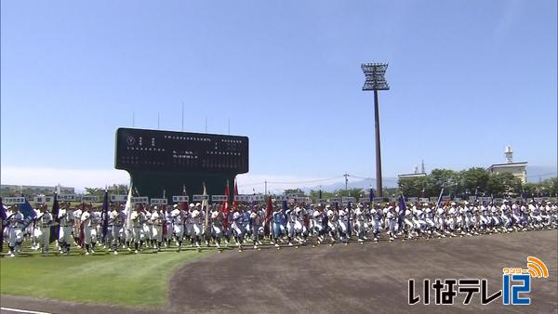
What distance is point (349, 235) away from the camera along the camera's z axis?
27875 millimetres

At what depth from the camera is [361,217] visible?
92.5 feet

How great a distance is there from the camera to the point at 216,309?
37.0 feet

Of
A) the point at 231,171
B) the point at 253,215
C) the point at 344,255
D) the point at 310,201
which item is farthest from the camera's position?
the point at 231,171

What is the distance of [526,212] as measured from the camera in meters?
38.2

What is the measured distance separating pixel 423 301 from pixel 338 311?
269 cm

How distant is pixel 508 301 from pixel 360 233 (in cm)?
1614

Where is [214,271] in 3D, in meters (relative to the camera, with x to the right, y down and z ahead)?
(-2.39, 4.25, 16.39)

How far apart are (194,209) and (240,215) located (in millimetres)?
2948

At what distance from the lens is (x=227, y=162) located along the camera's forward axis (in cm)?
4303

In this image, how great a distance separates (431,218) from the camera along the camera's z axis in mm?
31516

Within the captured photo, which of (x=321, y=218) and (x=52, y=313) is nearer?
(x=52, y=313)

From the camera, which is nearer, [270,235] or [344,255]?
[344,255]

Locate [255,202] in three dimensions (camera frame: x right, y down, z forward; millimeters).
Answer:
(-1506, 2923, 28109)

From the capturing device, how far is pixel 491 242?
26734 mm

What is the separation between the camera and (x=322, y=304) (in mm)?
11688

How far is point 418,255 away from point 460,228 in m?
15.0

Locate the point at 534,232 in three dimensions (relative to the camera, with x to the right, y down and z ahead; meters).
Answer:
(19.71, 5.85, 34.19)

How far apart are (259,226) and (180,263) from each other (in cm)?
866

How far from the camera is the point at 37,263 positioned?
58.7 feet

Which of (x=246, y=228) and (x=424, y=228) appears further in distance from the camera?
(x=424, y=228)

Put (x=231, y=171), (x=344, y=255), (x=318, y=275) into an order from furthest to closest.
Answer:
1. (x=231, y=171)
2. (x=344, y=255)
3. (x=318, y=275)

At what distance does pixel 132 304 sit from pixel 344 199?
18618 millimetres
